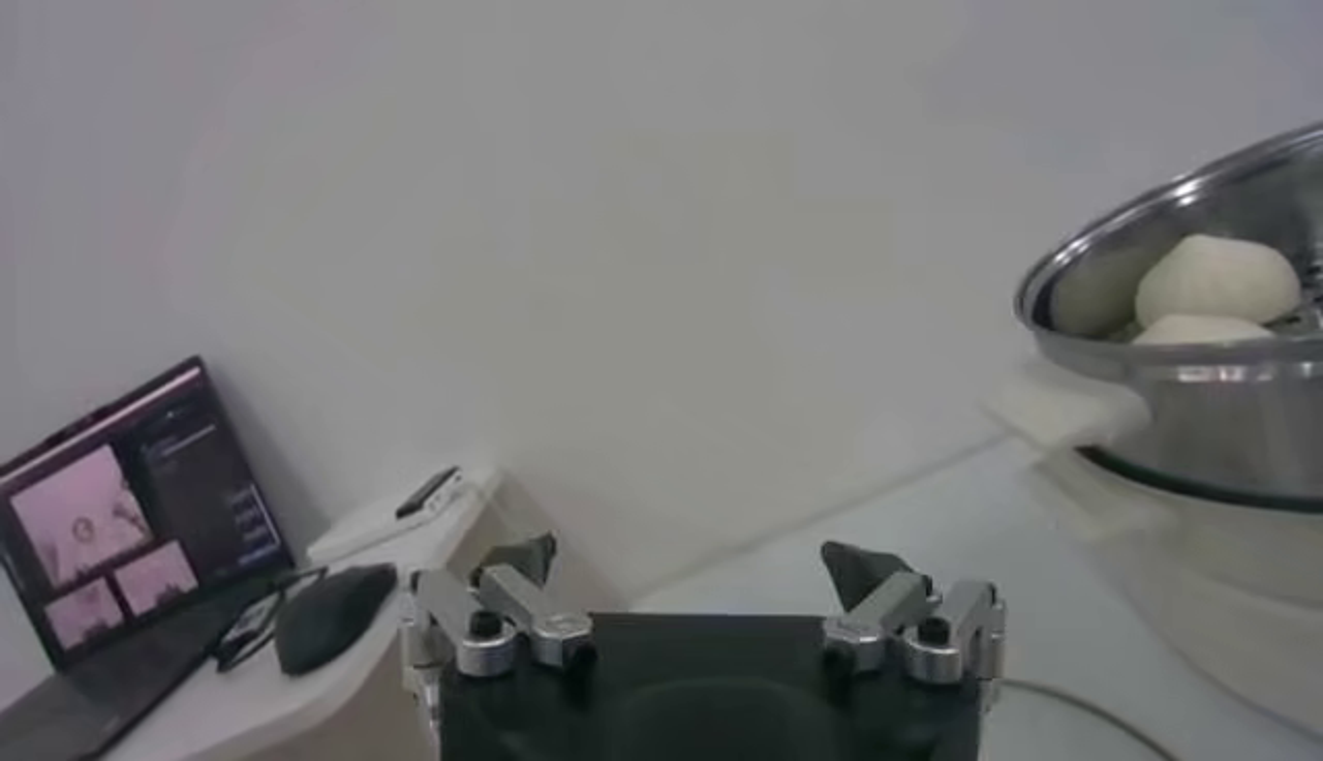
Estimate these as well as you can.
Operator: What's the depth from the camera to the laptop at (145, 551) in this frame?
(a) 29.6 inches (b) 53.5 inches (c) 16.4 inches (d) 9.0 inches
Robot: (a) 29.6 inches
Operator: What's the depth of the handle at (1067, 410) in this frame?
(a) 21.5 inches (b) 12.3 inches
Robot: (b) 12.3 inches
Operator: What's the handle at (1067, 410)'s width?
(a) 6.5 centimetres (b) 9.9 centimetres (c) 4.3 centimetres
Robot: (a) 6.5 centimetres
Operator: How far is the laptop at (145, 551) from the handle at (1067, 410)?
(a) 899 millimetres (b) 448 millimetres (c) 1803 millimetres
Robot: (a) 899 millimetres
